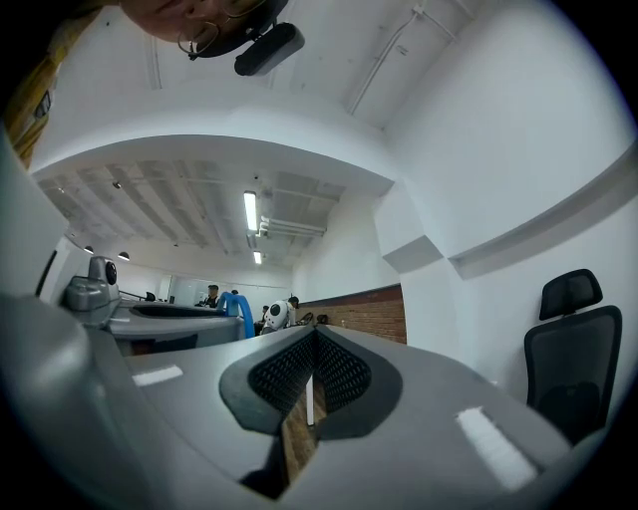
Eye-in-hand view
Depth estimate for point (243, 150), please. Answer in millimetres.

801mm

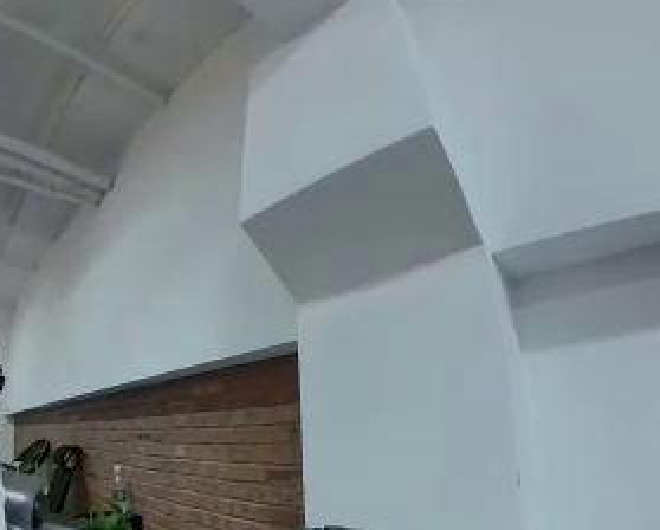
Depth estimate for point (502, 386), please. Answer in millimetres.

469mm

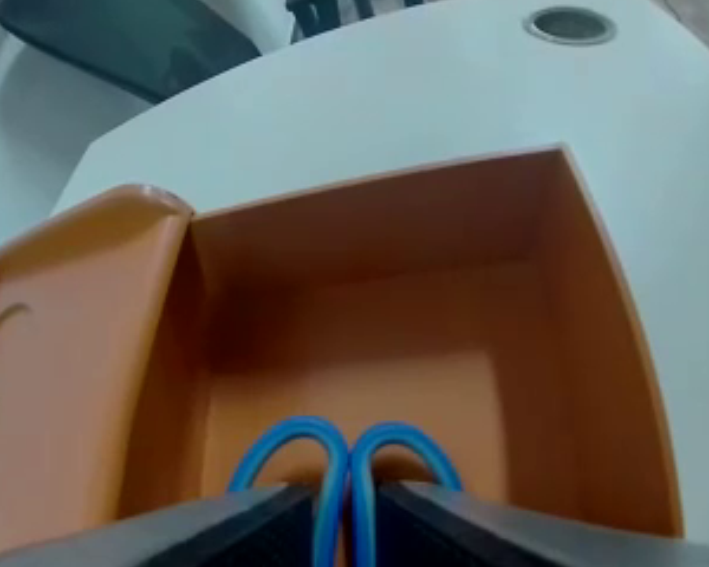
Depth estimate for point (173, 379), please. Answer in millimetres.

113mm

